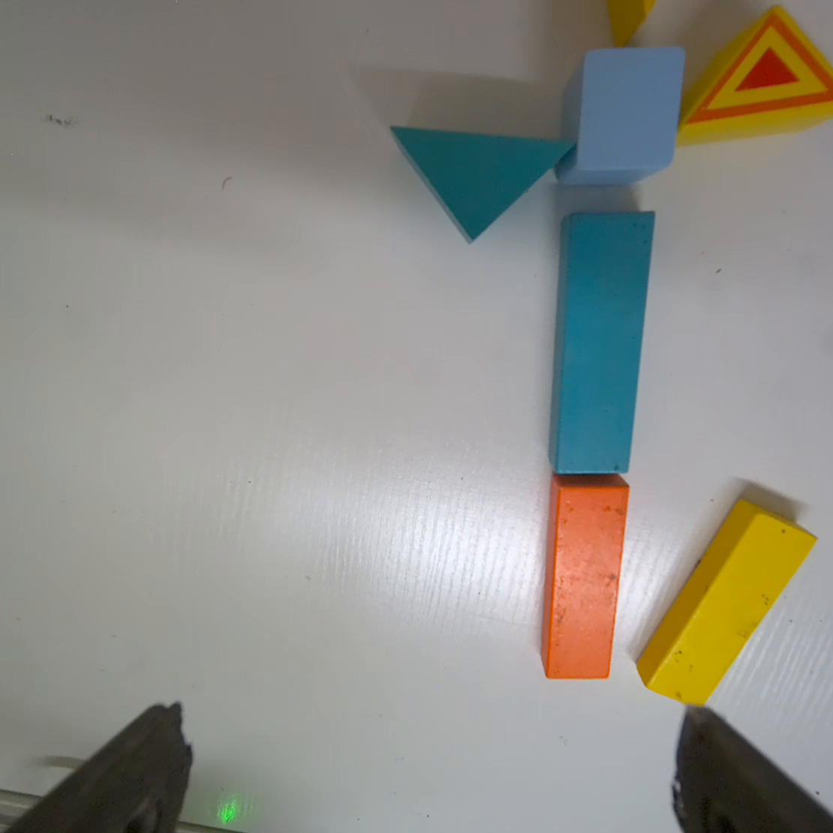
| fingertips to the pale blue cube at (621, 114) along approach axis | 11.5 centimetres |
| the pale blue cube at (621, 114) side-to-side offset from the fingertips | Right by 5.7 centimetres |
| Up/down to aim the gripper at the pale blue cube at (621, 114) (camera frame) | Up |
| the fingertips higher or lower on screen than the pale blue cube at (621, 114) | Lower |
